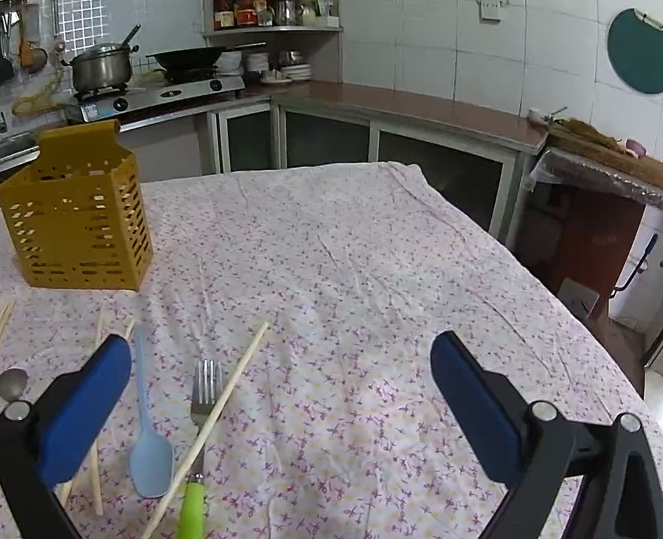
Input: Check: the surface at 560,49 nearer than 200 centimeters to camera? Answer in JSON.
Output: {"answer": true}
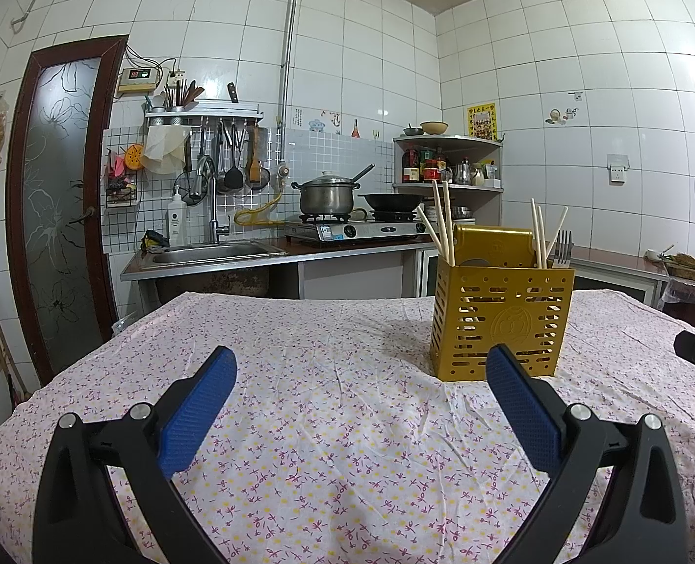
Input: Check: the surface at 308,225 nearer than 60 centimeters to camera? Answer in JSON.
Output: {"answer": false}
